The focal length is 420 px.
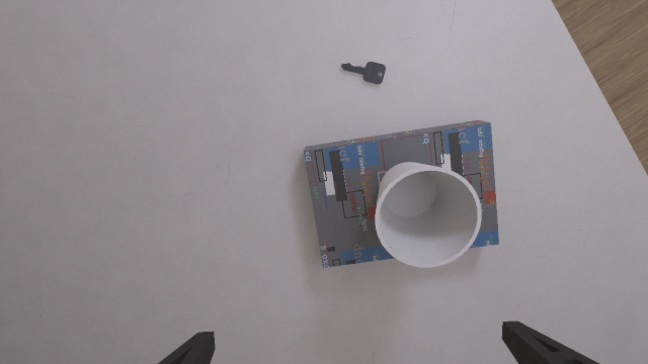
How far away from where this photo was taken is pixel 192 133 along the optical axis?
416 mm

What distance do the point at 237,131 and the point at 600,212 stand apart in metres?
0.378

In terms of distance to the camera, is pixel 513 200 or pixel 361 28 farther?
pixel 513 200

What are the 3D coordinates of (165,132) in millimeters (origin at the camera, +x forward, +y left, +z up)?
(417, 159, 49)

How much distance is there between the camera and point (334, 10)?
0.387 metres

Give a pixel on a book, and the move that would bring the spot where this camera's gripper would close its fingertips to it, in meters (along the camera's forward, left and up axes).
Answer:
(363, 169), offset (0.263, -0.027, 0.058)

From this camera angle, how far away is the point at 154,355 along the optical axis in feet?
1.558

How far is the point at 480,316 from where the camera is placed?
1.488 ft

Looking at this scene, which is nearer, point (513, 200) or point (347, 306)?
point (513, 200)

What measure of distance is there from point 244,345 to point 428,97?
33.5cm

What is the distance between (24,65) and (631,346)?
69.8 cm

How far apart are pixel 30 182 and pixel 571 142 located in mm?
551

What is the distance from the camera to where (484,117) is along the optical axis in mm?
406

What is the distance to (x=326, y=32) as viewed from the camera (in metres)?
0.392

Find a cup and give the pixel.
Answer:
(426, 214)

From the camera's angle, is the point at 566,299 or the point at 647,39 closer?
the point at 566,299

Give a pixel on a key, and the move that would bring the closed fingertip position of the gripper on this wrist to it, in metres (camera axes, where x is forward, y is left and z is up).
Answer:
[368, 71], offset (0.271, -0.032, 0.151)

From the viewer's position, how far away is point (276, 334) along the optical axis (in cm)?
46.5

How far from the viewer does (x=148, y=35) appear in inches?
15.60

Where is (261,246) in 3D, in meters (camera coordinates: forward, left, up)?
(0.442, 0.066, -0.068)
